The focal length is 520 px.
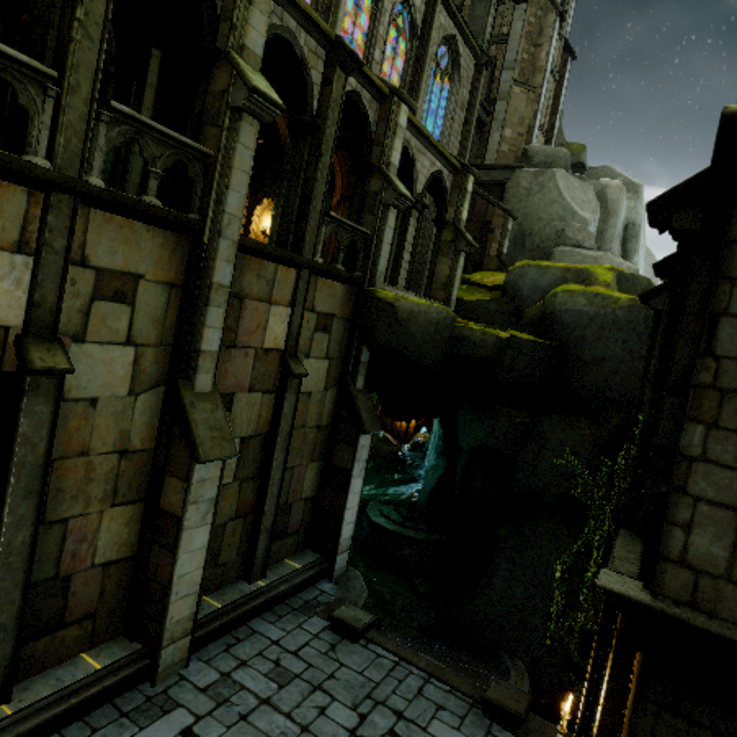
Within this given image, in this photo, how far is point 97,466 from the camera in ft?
30.8

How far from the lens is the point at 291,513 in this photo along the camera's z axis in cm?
1485

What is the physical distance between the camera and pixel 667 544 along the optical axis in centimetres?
459

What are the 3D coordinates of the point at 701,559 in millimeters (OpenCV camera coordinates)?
(2851, 1628, 4457)

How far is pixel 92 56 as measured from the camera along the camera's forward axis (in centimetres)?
777

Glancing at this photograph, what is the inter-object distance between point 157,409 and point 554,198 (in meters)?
22.7

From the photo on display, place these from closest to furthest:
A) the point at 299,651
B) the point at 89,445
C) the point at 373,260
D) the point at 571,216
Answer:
the point at 89,445 → the point at 299,651 → the point at 373,260 → the point at 571,216

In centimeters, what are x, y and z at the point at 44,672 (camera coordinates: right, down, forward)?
(-557, 523, 938)

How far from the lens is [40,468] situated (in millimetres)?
8209

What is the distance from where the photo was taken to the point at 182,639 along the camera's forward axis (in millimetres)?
10645

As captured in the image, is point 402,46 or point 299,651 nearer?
point 299,651

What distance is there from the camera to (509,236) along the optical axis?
2562cm

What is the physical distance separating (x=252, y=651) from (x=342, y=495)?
4.72 meters

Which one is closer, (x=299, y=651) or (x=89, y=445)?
(x=89, y=445)

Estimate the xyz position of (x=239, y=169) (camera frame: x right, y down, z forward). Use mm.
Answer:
(-2472, -3836, 9966)

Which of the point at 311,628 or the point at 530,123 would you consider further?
the point at 530,123

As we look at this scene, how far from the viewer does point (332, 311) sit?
14.5 metres

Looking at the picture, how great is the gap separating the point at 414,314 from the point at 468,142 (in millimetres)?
15714

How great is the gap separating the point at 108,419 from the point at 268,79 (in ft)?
31.2

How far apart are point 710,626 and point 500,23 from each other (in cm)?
3323

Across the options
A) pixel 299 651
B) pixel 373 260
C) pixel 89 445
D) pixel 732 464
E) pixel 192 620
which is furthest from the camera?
pixel 373 260

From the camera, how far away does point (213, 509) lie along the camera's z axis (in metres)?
10.6

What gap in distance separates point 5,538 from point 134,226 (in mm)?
5231
